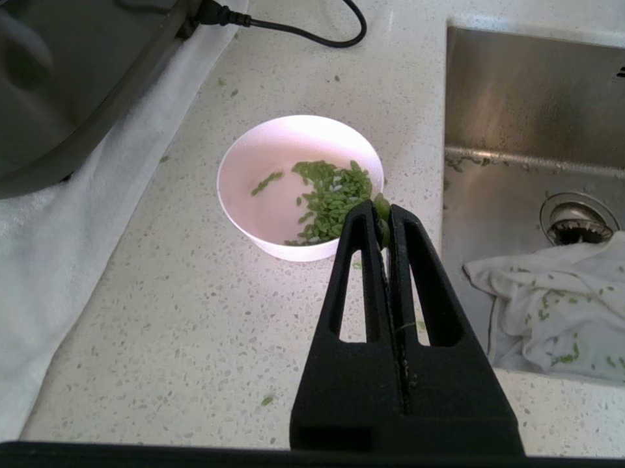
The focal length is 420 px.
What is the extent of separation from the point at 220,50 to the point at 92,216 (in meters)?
0.214

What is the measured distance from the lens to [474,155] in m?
0.613

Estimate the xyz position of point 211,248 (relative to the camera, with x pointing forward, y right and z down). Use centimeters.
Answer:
(32.1, -7.5, 1.1)

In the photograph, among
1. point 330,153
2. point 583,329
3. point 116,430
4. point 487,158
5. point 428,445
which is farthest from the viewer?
point 487,158

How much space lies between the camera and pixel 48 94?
258 mm

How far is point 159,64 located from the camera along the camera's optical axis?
15.73 inches

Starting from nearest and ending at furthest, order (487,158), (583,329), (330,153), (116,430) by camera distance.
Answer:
(116,430) < (330,153) < (583,329) < (487,158)

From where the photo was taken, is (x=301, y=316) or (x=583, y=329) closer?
(x=301, y=316)

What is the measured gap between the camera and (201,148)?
1.225 ft

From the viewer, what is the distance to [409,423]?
6.4 cm

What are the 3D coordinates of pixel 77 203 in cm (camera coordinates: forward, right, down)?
(34.0, -18.3, -2.4)

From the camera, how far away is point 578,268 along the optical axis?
1.615 feet

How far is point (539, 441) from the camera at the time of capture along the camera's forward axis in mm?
245

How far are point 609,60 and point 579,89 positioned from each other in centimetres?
4.3

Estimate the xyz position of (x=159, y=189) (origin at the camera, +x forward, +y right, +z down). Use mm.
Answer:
(352, -124, -36)

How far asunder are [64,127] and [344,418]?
28.0 cm

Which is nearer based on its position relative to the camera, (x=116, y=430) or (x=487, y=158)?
(x=116, y=430)

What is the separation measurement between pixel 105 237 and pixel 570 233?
1.797ft

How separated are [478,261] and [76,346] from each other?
1.441 feet

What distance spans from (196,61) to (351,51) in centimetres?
15.8

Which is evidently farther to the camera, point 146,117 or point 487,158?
point 487,158

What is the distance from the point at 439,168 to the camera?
345 millimetres

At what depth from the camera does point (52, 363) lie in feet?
0.929
